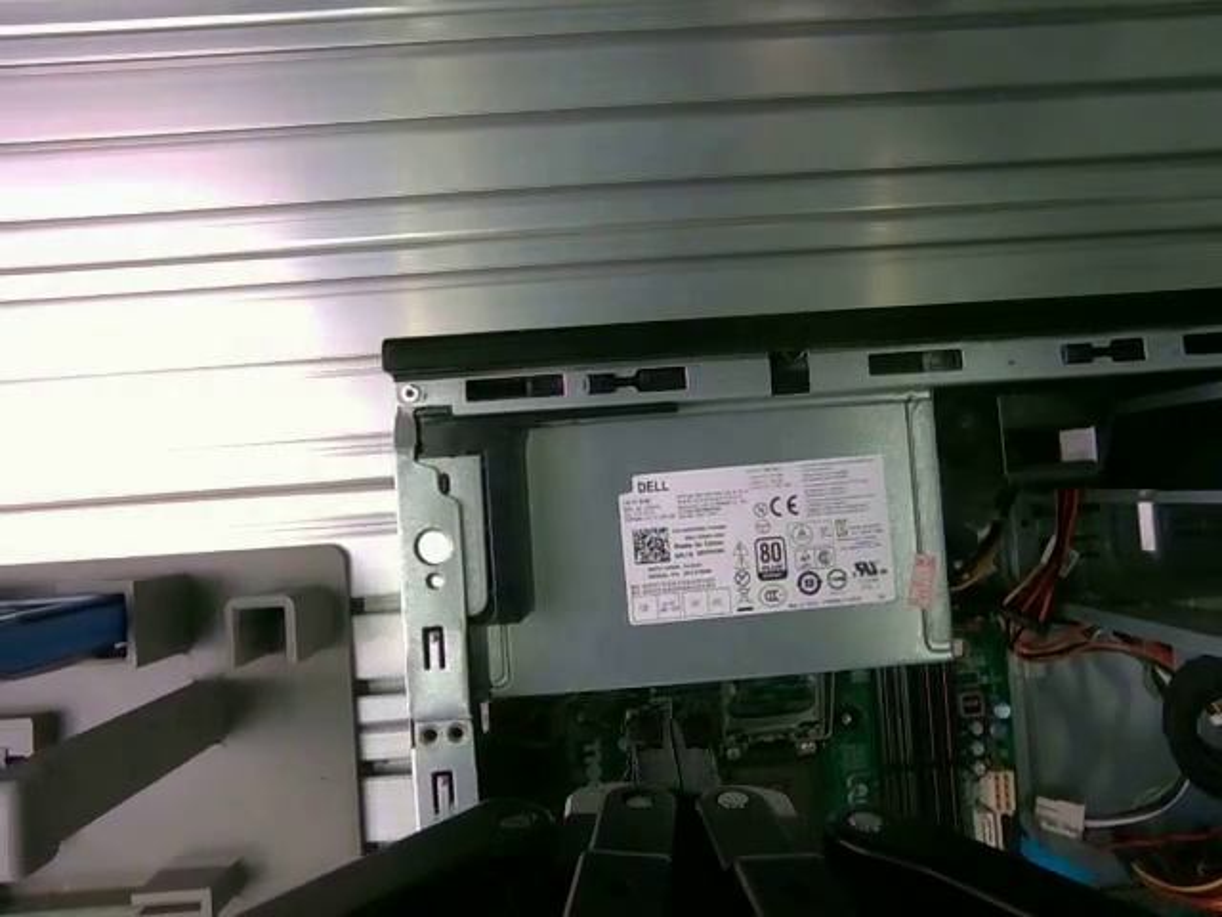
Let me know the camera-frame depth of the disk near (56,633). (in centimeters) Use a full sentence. From the viewpoint of this photo, the disk near (56,633) is 28.4 centimeters away.
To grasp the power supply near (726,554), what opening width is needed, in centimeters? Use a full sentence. A grasp on the power supply near (726,554) requires a jaw opening of about 7.8 centimeters.
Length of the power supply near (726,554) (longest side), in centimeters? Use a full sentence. Lengthwise, the power supply near (726,554) comes in at around 11.8 centimeters.
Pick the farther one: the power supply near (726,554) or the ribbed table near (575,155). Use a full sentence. Between the ribbed table near (575,155) and the power supply near (726,554), the one that lies farther from the camera is the ribbed table.
